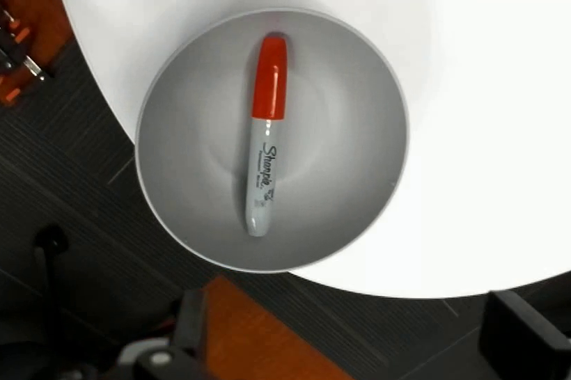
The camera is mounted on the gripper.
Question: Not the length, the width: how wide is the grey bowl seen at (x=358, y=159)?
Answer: 16.8 cm

